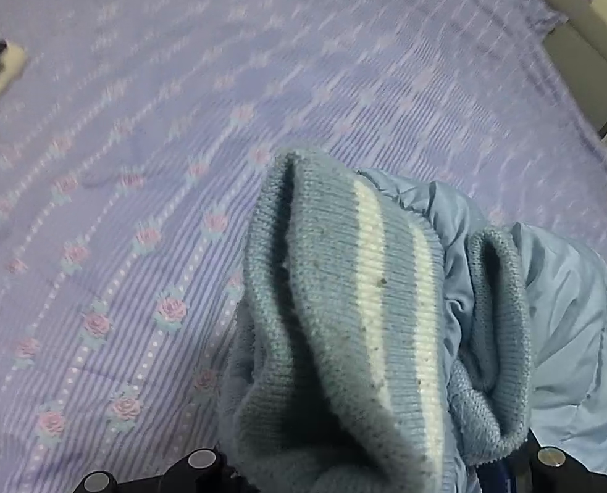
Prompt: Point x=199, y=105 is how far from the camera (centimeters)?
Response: 35.5 cm.

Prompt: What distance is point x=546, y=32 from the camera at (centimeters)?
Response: 106.6 cm.

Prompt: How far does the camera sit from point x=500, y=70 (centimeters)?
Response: 86.5 cm.

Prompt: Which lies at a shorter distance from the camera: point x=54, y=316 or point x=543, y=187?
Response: Point x=54, y=316.

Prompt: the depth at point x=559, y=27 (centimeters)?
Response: 106.0 cm.

